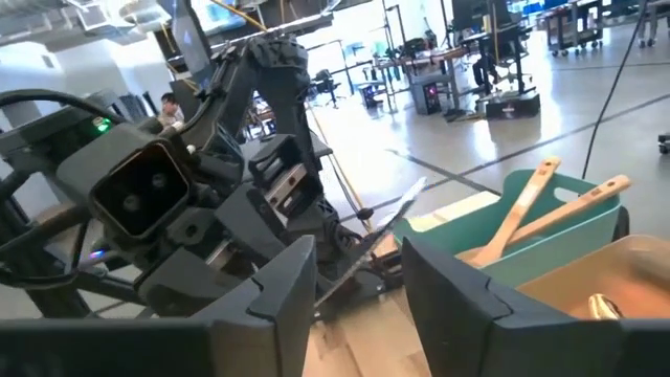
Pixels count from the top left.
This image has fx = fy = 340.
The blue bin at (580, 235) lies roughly 405 millimetres from the fingertips.
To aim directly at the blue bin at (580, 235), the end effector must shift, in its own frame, down.
